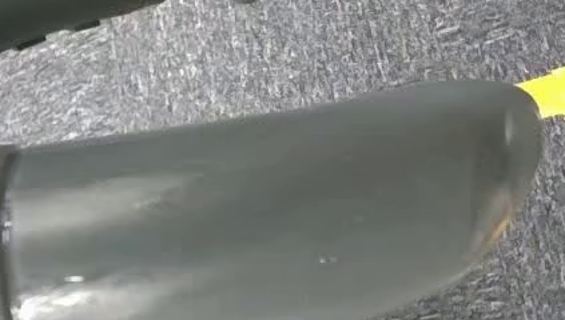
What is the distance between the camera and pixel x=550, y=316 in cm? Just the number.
45.7
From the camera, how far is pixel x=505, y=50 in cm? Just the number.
47.4
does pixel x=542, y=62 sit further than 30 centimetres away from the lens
yes
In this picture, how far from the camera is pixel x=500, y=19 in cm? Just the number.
47.7
